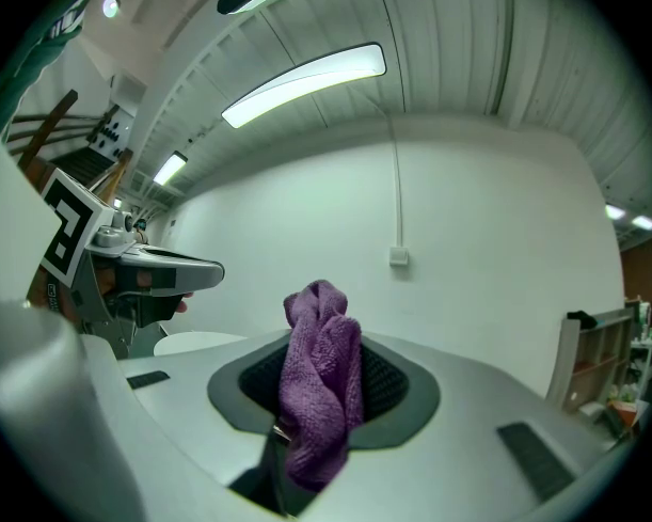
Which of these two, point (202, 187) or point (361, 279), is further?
point (202, 187)

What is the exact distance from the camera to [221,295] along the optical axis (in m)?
1.18

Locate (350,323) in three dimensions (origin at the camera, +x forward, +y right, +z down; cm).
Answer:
(9.1, 1.4, 3.7)

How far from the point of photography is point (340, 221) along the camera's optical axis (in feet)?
2.95

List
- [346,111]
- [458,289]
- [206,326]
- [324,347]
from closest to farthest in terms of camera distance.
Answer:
[324,347] → [458,289] → [346,111] → [206,326]

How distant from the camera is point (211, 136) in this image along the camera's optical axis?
1.26m

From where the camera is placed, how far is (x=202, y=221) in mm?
1610

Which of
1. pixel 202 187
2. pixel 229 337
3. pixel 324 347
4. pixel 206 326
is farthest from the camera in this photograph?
pixel 202 187

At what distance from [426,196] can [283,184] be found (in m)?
1.01

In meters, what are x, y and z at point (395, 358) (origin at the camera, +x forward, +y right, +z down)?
(0.066, 0.032, 0.046)

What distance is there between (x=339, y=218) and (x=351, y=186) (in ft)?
0.74

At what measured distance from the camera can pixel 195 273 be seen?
125mm

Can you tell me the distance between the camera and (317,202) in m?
1.00

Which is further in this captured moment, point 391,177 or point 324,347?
point 391,177

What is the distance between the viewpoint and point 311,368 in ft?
0.25

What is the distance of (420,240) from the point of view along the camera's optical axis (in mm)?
704

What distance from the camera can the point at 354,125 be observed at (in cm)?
104.5

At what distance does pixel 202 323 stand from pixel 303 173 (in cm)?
159.7

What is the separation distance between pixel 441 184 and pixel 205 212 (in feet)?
7.48

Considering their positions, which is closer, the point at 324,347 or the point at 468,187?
the point at 324,347

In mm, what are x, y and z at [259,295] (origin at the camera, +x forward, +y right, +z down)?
(1013, -437, 229)

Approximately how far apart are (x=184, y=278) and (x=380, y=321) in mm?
747

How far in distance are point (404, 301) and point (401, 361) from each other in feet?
2.33
